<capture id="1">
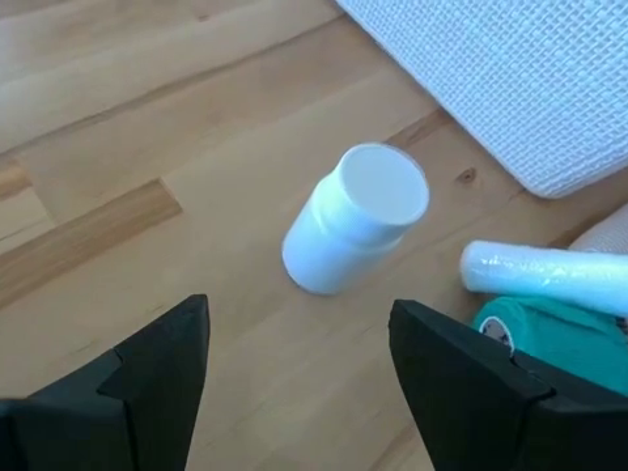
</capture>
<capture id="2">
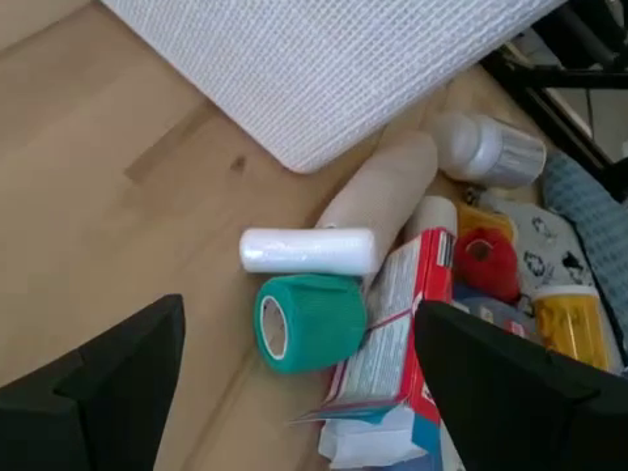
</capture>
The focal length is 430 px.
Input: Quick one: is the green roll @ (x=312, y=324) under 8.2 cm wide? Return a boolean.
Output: True
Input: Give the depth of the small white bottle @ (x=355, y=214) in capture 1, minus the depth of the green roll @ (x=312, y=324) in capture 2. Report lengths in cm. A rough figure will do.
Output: -7
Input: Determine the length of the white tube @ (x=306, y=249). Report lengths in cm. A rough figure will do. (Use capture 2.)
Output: 7
